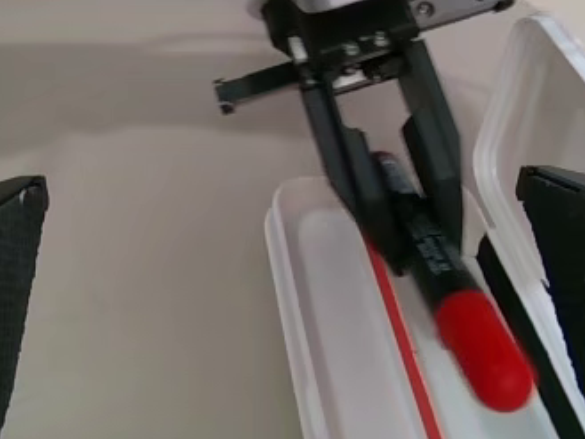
Input: Work out how far the spot at (271, 247) is from the camera's viewpoint. Give it in cm.
Output: I'd estimate 28.7cm.
Input: Is the spot at (301, 203) more distant from the camera than 70cm? Return a boolean.
Output: false
Input: What's the distance to the spot at (315, 103) from the camera position, in cm?
Output: 24.8cm, roughly.
Input: Between the spot at (123, 395) and the spot at (4, 290), which is at greater depth?
Output: The more distant is the spot at (123, 395).
Input: Are the camera and the spot at (66, 191) separated by more than 10cm? Return a boolean.
Output: true
